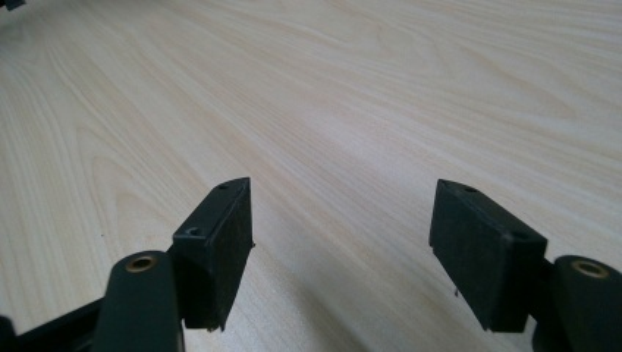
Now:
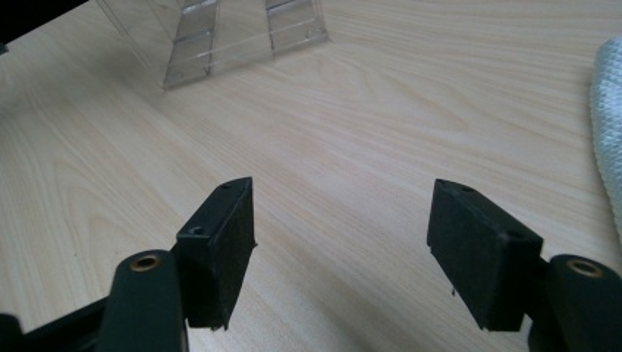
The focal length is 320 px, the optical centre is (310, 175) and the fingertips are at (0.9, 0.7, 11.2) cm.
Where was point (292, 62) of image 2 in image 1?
[345, 27]
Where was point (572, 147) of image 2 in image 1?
out of view
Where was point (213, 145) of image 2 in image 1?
[256, 119]
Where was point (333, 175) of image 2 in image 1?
[404, 162]
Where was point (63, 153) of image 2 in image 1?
[86, 118]
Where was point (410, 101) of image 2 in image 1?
[495, 79]
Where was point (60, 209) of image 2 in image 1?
[85, 181]
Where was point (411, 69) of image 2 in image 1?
[494, 41]
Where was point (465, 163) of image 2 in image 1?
[575, 159]
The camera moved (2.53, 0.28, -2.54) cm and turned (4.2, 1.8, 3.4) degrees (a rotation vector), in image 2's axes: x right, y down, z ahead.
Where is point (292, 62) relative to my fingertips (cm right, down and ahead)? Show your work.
Same point in image 1: (345, 27)
Lens distortion: small
Without the rotation = (345, 27) rotated by (-4.2, -1.8, -3.4) degrees = (326, 53)
Disparity in x = 326 - 292 = 34 px
Pixels from centre = 326 - 310 = 16 px
Depth = (focal length * move right - pixels from centre * move ahead) / disparity = (320 * 2.53 - 16 * (-2.54)) / 34 = (809.6 - (-40.64)) / 34 = 850.24 / 34 = 25.0 cm
Right of the camera = (x - centre x) * depth / focal length = (292 - 310) * 25.0 / 320 = -1.4 cm
Down from the camera = (y - centre y) * depth / focal length = (62 - 175) * 25.0 / 320 = -8.8 cm
Offset = (right, down, depth) - fingertips = (-1.4, -8.8, 25.0) - (0.9, 0.7, 11.2) = (-2.3, -9.5, 13.8) cm
Between the fingers? no
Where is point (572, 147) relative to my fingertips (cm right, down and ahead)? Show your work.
Same point in image 1: out of view, so can't triangulate
Depth ≈ 14.6 cm
Right of the camera = (x - centre x) * depth / focal length = (572 - 310) * 14.6 / 320 = 12.0 cm
Down from the camera = (y - centre y) * depth / focal length = (147 - 175) * 14.6 / 320 = -1.3 cm
Offset = (right, down, depth) - fingertips = (12.0, -1.3, 14.6) - (0.9, 0.7, 11.2) = (11.1, -2.0, 3.4) cm
Between the fingers? no
